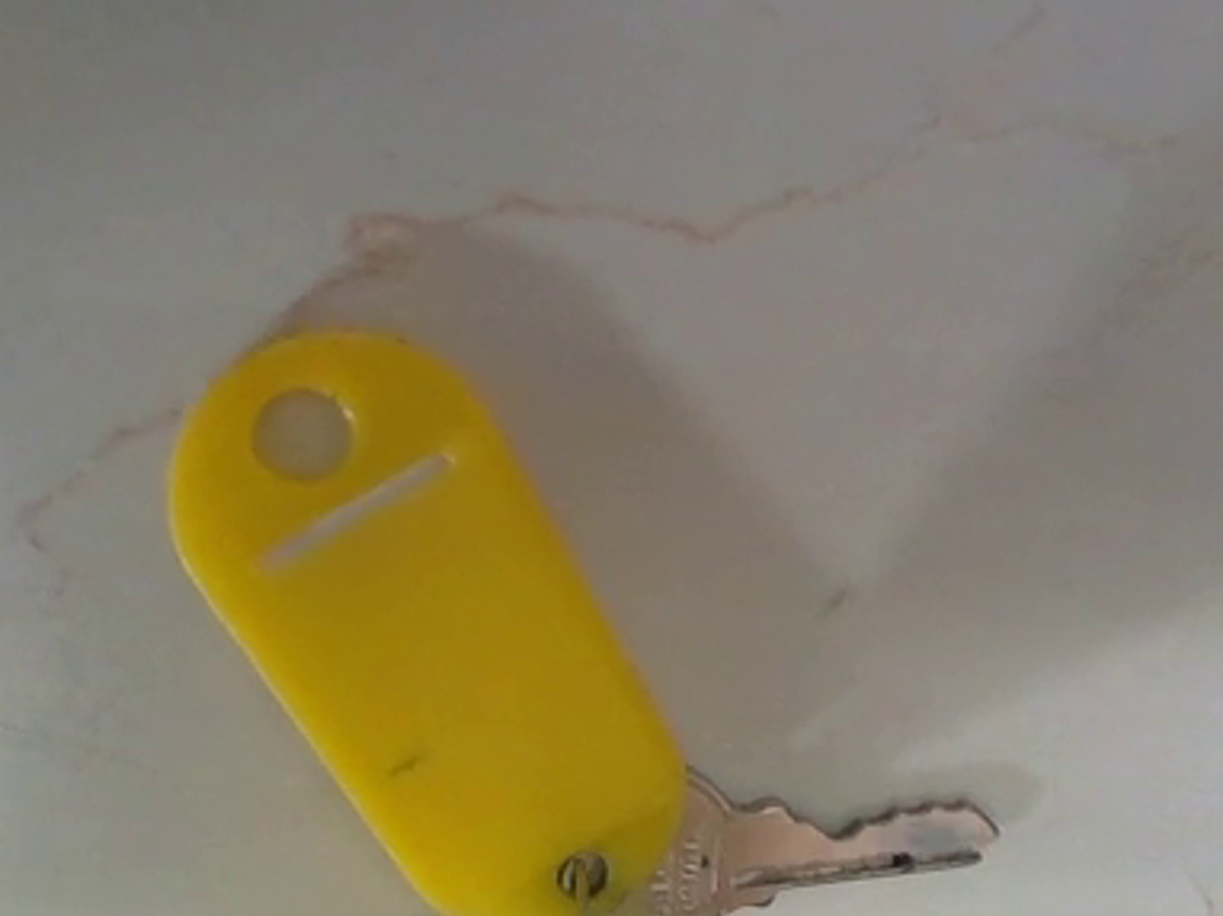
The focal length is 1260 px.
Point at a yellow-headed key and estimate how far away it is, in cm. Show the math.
Position in the image: (356, 517)
Endpoints: (294, 719), (560, 541)
Size in pixels = √((560 − 294)² + (719 − 541)²) = 320 px
True size ≈ 2.2 cm
Distance = focal length × true size / size in pixels = 1260 × 2.2 / 320 = 8.7 cm
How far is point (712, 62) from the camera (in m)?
0.077
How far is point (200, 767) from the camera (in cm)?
9.0
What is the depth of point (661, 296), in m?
0.082
